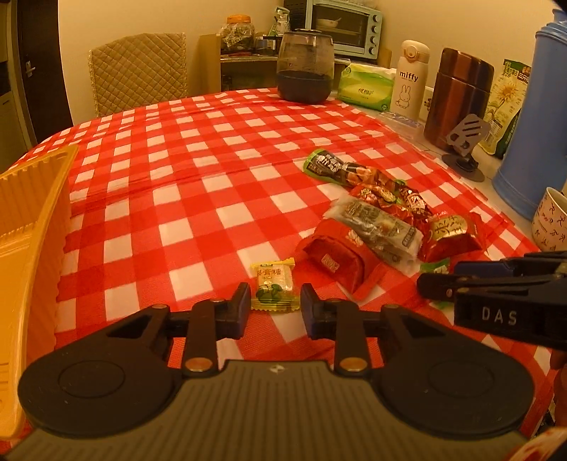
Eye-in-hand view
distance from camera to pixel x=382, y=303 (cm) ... 17.3
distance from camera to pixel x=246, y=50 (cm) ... 102.0
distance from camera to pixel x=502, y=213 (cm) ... 26.8
